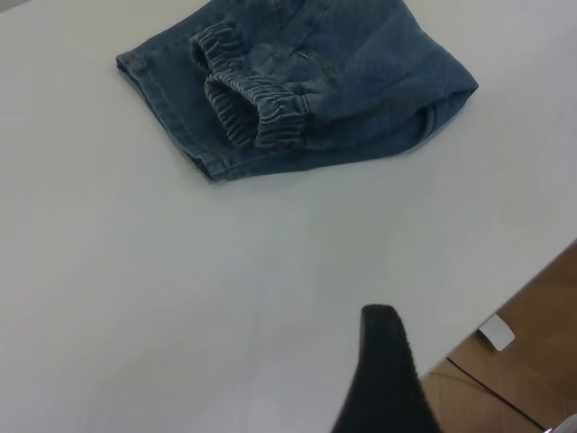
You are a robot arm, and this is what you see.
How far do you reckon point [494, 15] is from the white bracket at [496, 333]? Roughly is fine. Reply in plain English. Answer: The Euclidean distance from point [494, 15] to the white bracket at [496, 333] measures 92cm.
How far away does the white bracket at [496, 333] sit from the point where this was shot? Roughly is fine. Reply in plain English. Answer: The distance from the camera to the white bracket at [496, 333] comes out to 137cm.
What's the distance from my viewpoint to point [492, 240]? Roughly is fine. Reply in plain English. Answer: As far as I can tell, point [492, 240] is 49cm from the camera.
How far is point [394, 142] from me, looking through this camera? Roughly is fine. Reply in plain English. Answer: Seen from the camera, point [394, 142] lies at a depth of 53cm.
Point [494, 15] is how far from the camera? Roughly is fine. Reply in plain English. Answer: Along the camera's viewing axis, point [494, 15] is 66cm out.
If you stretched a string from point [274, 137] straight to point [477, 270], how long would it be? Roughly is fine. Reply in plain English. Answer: In the real scene, point [274, 137] and point [477, 270] are separated by 21cm, point to point.
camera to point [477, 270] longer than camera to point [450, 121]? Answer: Nope.
